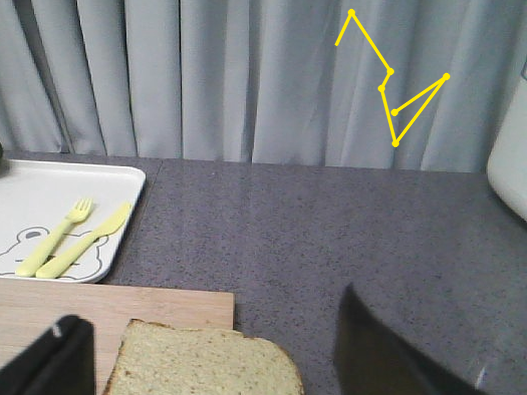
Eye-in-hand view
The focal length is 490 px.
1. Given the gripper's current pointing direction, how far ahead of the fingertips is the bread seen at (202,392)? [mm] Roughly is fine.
185 mm
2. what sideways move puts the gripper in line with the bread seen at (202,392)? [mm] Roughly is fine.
left: 5 mm
